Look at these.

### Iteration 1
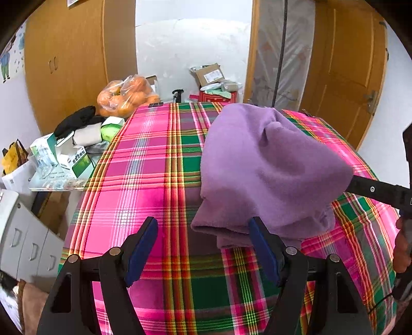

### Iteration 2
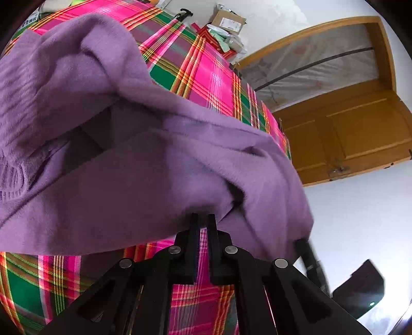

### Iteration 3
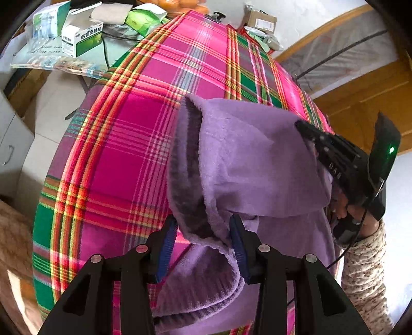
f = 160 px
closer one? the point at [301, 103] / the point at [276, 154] The point at [276, 154]
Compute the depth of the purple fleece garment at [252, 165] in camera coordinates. 17.6 centimeters
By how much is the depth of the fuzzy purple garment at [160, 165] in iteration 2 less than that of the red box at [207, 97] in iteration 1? 95.6 centimeters
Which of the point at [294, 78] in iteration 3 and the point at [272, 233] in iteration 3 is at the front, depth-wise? The point at [272, 233] in iteration 3
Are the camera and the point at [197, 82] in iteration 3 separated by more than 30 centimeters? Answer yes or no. No
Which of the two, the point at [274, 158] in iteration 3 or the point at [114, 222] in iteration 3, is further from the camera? The point at [274, 158] in iteration 3
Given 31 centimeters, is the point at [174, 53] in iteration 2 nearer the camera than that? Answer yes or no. Yes
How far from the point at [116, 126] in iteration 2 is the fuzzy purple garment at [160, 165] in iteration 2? 5.6 centimeters
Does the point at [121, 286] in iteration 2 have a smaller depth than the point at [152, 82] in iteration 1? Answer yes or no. Yes
